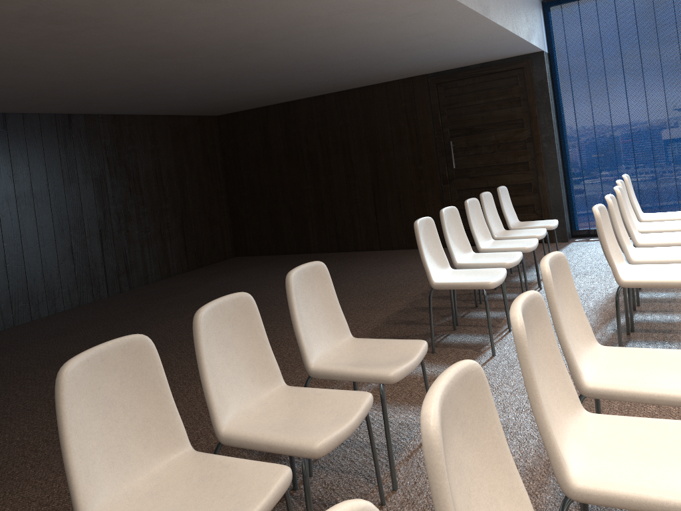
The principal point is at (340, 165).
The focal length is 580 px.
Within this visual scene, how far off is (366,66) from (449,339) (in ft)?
11.9

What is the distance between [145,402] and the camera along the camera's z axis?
1.91 metres

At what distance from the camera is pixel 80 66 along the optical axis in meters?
4.94

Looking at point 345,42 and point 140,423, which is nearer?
point 140,423

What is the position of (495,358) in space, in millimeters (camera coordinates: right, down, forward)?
(989, 1237, 3728)

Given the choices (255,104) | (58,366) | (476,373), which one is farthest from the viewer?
(255,104)

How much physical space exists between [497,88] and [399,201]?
2.12 m

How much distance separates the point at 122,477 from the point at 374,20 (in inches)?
144

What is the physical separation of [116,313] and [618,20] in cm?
692

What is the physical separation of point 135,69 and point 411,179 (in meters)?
4.36

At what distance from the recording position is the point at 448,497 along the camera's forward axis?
1.02m

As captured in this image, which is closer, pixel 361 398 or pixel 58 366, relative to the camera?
pixel 361 398

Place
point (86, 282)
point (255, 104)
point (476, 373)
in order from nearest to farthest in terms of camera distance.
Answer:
point (476, 373) → point (86, 282) → point (255, 104)

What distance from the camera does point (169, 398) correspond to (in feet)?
6.44

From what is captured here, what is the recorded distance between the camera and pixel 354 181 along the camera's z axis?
29.0 feet

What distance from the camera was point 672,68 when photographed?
6.93 meters

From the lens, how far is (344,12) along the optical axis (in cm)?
429

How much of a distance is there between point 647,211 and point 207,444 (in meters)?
6.13

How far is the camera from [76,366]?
172cm

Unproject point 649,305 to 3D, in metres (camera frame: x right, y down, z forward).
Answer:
(2.34, 1.06, 4.41)

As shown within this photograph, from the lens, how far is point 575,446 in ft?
5.54

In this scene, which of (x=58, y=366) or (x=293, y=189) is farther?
(x=293, y=189)

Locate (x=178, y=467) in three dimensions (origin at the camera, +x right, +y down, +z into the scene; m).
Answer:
(-0.52, 0.97, 1.87)
